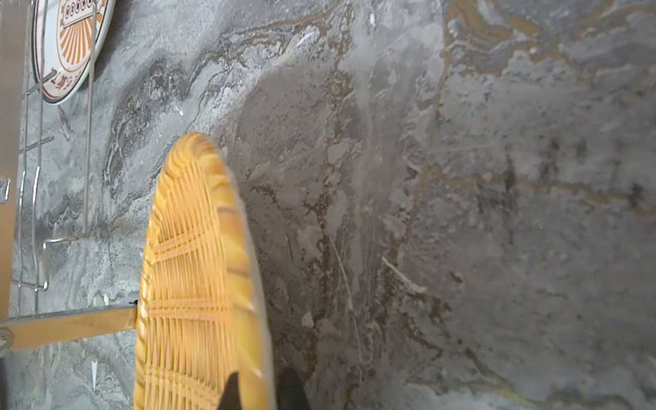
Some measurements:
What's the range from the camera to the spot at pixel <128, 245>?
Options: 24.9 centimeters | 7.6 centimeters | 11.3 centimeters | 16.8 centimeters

24.9 centimeters

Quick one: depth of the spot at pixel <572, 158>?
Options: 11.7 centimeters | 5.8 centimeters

11.7 centimeters

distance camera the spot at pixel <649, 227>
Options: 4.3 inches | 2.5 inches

4.3 inches

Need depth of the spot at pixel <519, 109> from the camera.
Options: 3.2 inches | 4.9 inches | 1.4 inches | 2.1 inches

4.9 inches

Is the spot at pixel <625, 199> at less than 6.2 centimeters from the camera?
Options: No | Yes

No

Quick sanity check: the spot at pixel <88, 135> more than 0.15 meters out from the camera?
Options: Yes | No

Yes

